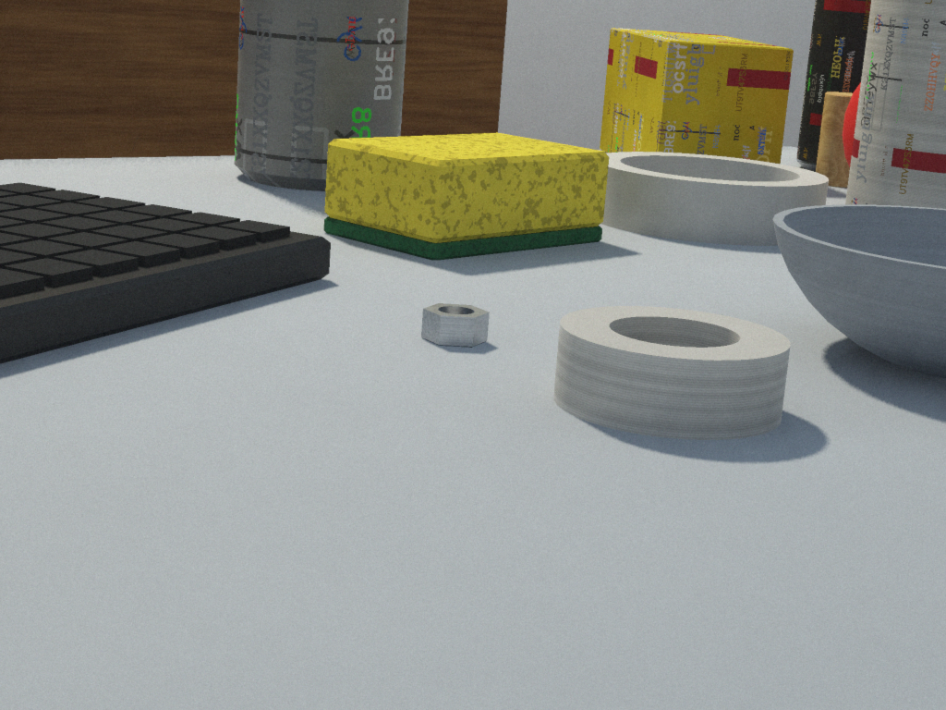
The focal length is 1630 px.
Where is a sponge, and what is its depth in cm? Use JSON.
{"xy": [464, 193], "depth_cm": 57.0}
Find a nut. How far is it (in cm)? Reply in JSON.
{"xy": [454, 324], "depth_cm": 44.5}
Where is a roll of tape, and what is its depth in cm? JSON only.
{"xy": [705, 199], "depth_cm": 64.4}
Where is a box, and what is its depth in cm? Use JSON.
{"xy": [695, 94], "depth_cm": 82.5}
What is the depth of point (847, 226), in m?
0.514
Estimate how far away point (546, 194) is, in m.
0.602
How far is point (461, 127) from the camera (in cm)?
127.7
